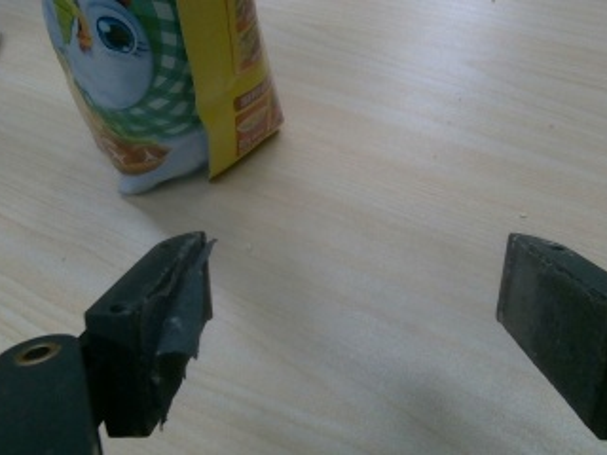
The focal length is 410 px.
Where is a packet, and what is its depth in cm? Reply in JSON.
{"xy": [164, 61], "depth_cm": 11.6}
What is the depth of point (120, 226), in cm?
17.0
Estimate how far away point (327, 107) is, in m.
0.20
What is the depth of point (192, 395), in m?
0.13
